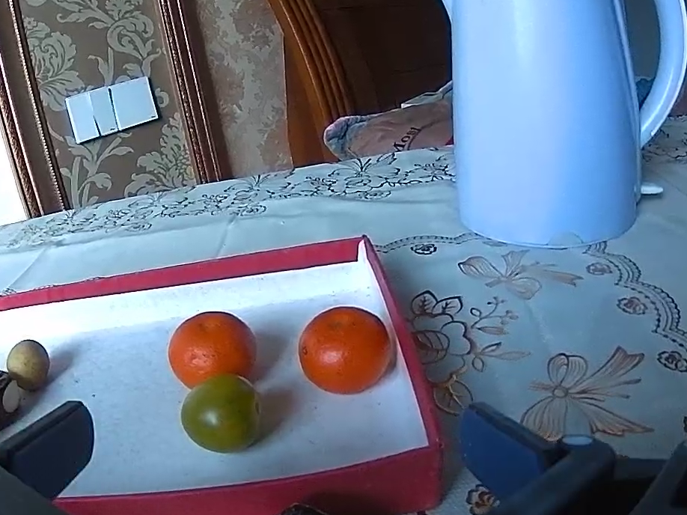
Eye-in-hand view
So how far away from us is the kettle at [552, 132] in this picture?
33.4 cm
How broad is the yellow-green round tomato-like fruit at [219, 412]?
3.3 cm
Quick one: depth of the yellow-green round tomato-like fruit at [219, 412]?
22.0 cm
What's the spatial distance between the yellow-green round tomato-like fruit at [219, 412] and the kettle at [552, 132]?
28.1 cm
